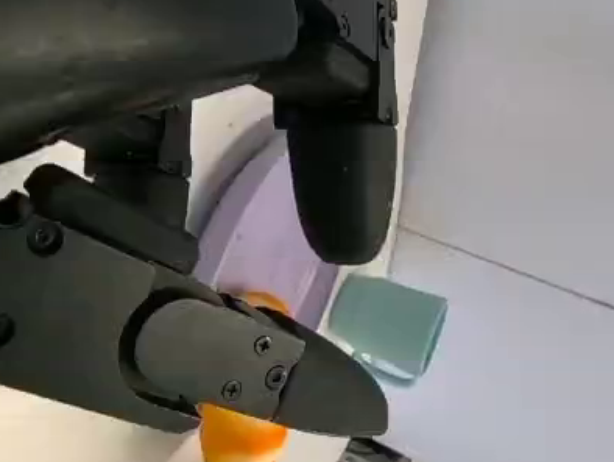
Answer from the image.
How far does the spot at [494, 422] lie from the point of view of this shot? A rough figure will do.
0.80 meters

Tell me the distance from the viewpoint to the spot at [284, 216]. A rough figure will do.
0.41 meters

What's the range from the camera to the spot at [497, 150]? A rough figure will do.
0.62 meters

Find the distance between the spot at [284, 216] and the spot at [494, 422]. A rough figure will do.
0.54 meters

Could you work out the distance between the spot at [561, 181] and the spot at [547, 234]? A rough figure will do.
0.06 meters

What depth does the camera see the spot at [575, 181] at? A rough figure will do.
0.59 meters

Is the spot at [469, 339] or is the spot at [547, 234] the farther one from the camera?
The spot at [469, 339]

